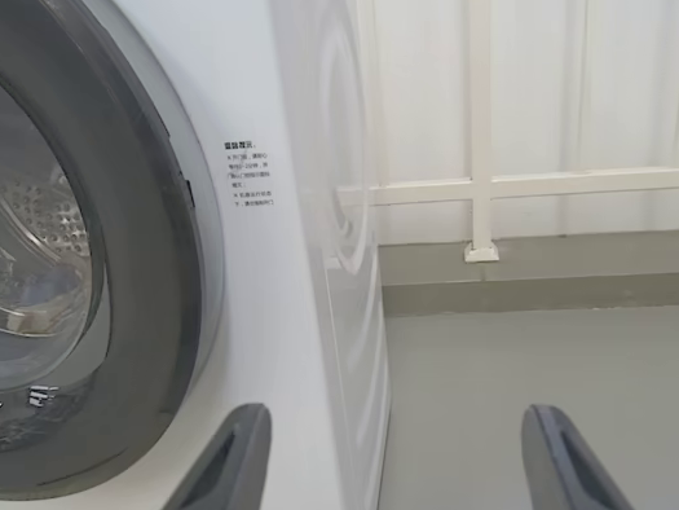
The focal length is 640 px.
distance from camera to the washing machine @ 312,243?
47.0 cm.
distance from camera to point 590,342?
106.5 cm.
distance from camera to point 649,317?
112.7 cm.
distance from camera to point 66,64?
38.5 cm.
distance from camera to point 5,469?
51.8 cm.
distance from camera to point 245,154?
43.5 cm.
